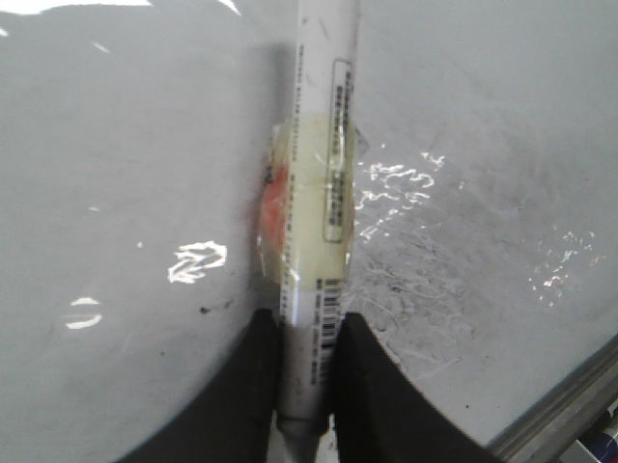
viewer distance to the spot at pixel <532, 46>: 21 cm
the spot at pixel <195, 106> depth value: 13 cm
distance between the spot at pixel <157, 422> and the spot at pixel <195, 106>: 8 cm
